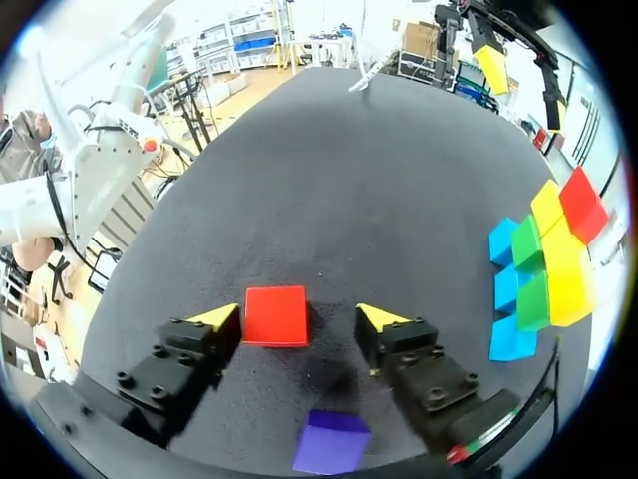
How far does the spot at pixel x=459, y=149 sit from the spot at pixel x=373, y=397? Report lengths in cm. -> 29.1 cm.
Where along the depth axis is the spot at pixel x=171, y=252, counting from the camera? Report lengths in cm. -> 15.1 cm.
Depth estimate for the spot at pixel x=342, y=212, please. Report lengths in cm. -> 16.2 cm.
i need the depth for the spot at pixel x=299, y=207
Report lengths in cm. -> 16.8 cm.
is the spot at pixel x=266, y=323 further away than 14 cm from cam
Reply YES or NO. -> NO.
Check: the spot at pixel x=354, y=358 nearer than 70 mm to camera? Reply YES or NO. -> NO.
